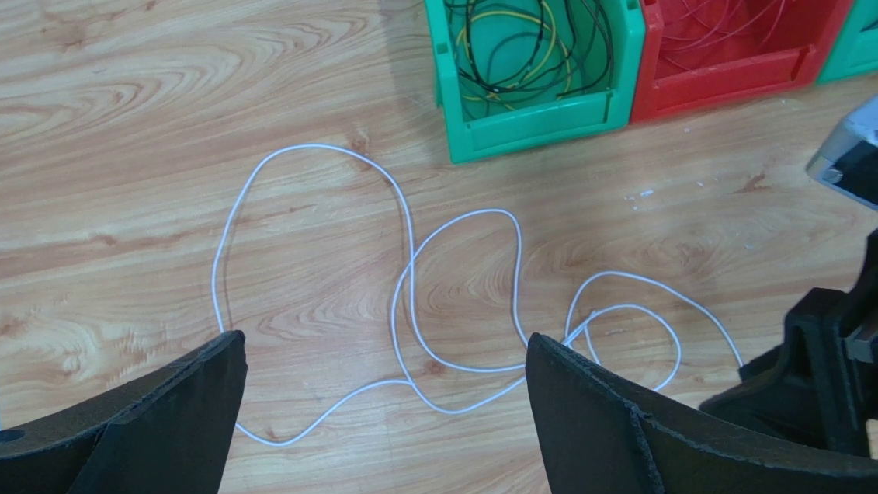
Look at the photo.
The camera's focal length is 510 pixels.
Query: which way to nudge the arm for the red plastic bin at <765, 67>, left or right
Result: right
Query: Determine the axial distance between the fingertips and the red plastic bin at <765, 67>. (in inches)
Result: 9.1 inches
